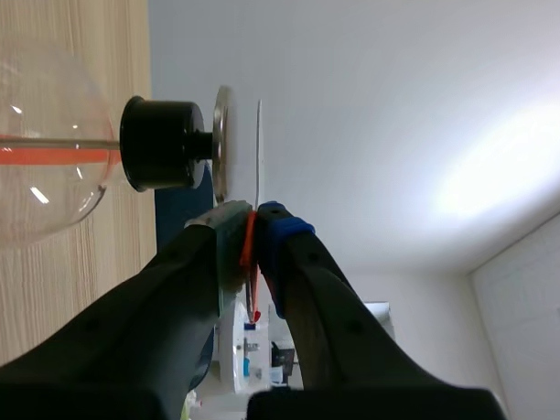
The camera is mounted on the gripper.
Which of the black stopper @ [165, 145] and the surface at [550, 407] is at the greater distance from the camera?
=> The surface at [550, 407].
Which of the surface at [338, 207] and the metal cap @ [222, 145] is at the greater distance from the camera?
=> The surface at [338, 207].
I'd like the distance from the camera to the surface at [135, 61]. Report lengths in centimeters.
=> 45 cm.
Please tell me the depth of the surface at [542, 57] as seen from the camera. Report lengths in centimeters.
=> 110 cm.
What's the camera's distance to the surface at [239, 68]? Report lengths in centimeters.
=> 116 cm.
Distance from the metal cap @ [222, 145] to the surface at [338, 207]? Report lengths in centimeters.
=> 184 cm.
